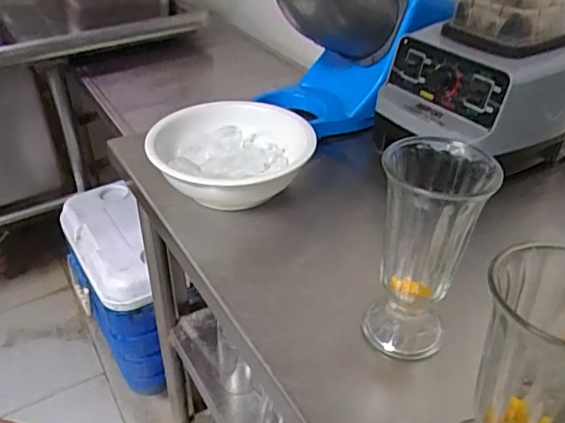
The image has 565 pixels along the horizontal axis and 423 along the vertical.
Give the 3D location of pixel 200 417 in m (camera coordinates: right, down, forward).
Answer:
(-0.184, 0.465, 1.242)

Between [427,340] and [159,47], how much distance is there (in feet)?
3.574

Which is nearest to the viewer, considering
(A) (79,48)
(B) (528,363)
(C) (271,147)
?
(B) (528,363)

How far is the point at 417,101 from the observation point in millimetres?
750

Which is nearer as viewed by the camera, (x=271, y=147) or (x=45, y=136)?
(x=271, y=147)

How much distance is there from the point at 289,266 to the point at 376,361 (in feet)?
0.526

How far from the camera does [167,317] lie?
1.025 m

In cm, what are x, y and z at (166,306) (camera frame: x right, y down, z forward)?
(-21.3, 17.4, 100.9)

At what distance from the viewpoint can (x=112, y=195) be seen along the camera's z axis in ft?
4.493

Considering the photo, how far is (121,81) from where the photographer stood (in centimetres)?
137.6

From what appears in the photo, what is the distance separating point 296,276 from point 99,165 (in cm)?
113.7

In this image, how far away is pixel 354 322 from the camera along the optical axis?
21.41 inches

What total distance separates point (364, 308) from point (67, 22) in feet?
4.278

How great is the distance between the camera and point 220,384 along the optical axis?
93.9 centimetres

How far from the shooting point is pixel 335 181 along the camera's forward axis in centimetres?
80.4

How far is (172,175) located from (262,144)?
0.154 meters

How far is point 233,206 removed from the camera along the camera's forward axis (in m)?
0.674

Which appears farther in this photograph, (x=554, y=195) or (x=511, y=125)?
(x=554, y=195)

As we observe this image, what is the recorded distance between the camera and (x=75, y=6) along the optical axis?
1.461 meters

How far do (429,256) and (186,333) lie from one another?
0.681 meters

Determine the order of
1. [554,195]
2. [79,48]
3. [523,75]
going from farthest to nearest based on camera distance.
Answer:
1. [79,48]
2. [554,195]
3. [523,75]

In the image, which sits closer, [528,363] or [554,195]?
[528,363]

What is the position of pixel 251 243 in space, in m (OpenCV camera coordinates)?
(-0.036, 0.038, 0.644)
